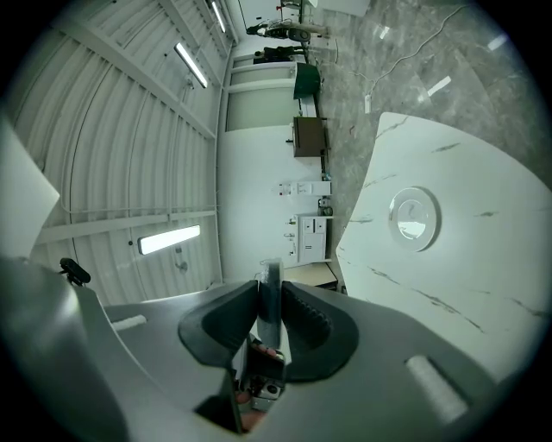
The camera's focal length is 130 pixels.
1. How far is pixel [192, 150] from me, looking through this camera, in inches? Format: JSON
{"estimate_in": 97.3}
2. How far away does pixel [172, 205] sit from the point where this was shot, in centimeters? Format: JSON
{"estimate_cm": 200.8}
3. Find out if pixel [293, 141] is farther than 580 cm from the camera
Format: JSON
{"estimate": false}
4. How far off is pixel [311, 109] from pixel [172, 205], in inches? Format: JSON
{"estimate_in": 164.4}
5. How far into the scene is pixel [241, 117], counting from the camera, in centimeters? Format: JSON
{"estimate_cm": 324.1}
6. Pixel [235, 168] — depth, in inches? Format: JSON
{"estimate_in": 127.8}
